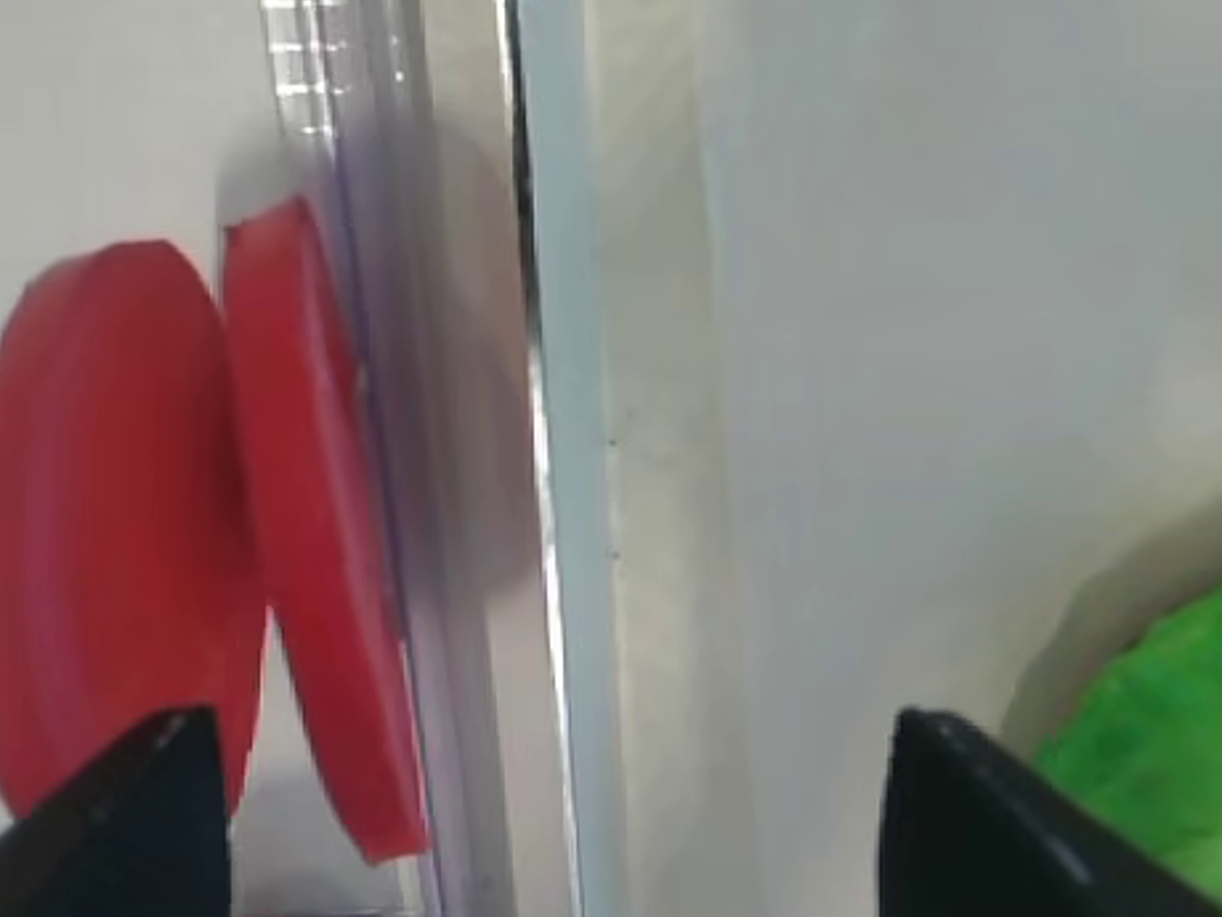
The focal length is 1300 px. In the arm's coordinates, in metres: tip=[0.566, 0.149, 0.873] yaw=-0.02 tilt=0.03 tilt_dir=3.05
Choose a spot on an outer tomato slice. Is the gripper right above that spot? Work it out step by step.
Outer tomato slice: at (104, 548)
Spot straight below the gripper: (564, 423)
Offset right in the picture: about -0.048 m
Offset up in the picture: about 0.011 m (as if seen from straight overhead; perspective puts the point's pixel below the landing spot)
Picture right, in the arm's axes = (cos(yaw), sin(yaw)) = (cos(-0.02), sin(-0.02)) = (1.000, -0.020)
Picture up, in the arm's axes = (-sin(yaw), cos(yaw)) = (0.020, 1.000)
Move = offset right * picture right + offset up * picture up = -0.048 * (1.000, -0.020) + 0.011 * (0.020, 1.000) = (-0.048, 0.012) m
Target = tip + move = (0.566, 0.149) + (-0.048, 0.012) = (0.518, 0.161) m
Distance to move = sqrt((-0.048)^2 + 0.012^2) = 0.049 m
Lined up (within 0.02 m)? 0.049 >= 0.02, so no
